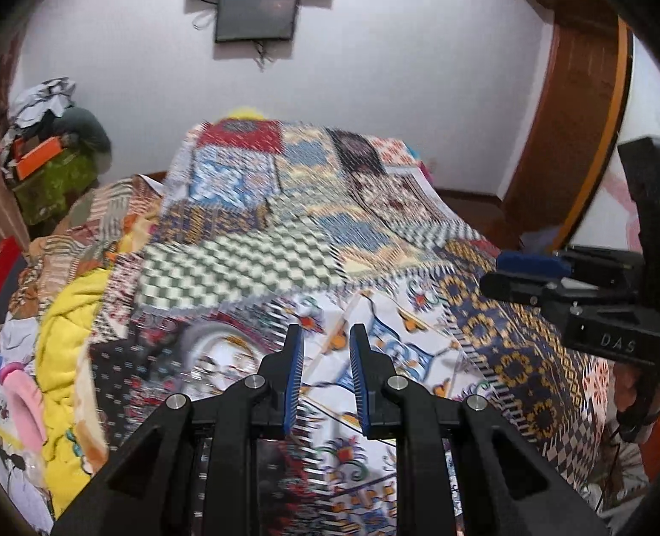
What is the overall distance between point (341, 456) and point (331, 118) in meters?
1.525

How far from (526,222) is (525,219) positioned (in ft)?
0.082

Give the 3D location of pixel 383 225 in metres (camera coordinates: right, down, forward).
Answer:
(0.108, -0.085, 0.517)

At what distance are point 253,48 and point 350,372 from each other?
1.441 metres

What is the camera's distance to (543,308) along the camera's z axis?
0.100 metres

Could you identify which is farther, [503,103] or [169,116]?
[503,103]

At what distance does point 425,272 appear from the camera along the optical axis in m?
0.322

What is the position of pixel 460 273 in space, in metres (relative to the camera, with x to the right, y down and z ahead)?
(0.180, 0.007, 0.330)

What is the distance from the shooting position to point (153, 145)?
112.8 cm

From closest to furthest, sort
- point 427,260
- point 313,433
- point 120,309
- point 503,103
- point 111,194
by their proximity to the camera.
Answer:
point 313,433 → point 120,309 → point 427,260 → point 111,194 → point 503,103

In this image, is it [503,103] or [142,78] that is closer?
[142,78]

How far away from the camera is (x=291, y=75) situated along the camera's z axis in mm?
1088

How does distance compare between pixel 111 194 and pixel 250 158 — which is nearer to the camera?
pixel 250 158

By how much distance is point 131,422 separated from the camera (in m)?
0.156

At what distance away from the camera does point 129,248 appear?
41.6 centimetres

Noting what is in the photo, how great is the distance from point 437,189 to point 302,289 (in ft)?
6.163

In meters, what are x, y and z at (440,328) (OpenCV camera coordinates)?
(0.131, 0.071, 0.285)

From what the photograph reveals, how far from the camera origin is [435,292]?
0.308 meters

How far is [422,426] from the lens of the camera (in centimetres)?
5.7

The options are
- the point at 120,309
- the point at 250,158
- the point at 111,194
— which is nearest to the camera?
the point at 120,309

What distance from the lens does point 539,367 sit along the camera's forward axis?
0.190m

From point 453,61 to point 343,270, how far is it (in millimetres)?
1693

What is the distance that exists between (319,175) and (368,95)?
100.8 centimetres
